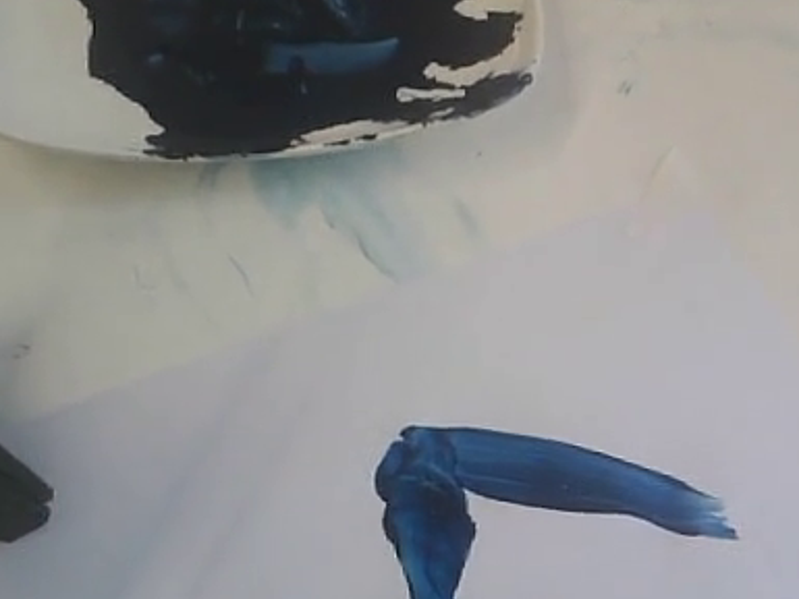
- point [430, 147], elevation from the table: 0.0 inches.
